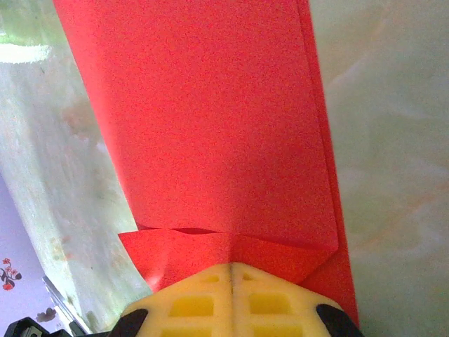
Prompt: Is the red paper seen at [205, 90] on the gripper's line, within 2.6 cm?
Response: No.

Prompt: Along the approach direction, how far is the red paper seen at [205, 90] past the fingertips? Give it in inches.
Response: 0.4 in.

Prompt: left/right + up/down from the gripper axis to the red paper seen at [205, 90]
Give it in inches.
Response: 0.3 in to the left; 2.4 in up.

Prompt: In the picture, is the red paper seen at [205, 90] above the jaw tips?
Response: Yes.

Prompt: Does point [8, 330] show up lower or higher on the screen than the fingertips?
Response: Lower.

